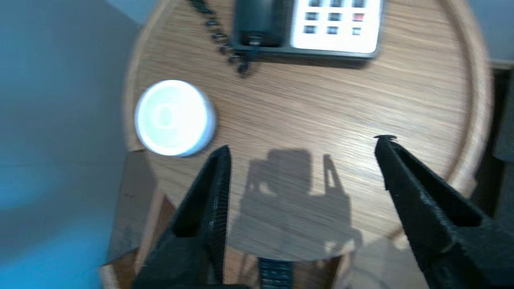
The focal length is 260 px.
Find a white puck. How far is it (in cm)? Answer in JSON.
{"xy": [173, 117], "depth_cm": 26.9}
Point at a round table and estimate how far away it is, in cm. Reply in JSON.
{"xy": [321, 100], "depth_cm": 29.7}
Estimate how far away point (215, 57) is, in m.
0.325
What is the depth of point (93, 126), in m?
0.816
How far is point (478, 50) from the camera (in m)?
0.254
